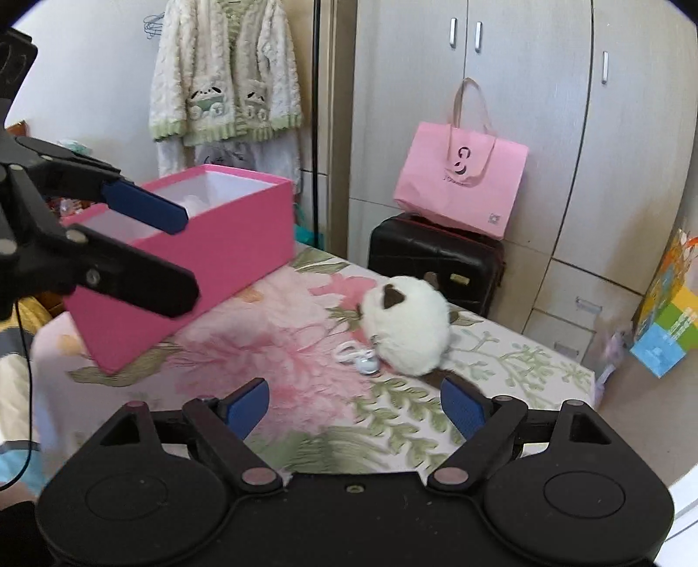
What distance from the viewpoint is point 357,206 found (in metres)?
1.100

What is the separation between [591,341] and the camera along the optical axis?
860mm

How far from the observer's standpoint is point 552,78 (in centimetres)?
56.4

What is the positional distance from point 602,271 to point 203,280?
99.4 cm

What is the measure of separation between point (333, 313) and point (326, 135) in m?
1.044

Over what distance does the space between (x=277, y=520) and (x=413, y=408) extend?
0.717 feet

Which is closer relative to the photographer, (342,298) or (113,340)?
(113,340)

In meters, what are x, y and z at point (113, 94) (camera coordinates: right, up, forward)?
(-1.096, 0.987, 0.923)

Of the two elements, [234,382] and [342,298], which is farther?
[342,298]

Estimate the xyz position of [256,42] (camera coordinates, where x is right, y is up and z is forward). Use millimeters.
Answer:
(-342, 936, 813)

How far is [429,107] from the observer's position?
31.13 inches

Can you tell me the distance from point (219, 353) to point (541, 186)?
2.877 feet

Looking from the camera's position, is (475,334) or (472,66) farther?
(472,66)

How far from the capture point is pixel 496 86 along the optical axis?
66.0 centimetres

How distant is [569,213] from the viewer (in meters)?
0.736

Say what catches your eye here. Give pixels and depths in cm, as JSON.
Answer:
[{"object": "pink paper bag", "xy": [463, 183], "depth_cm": 75.0}, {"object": "black suitcase", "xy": [436, 257], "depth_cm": 79.1}]

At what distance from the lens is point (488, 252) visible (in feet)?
2.538

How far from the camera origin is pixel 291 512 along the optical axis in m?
0.049
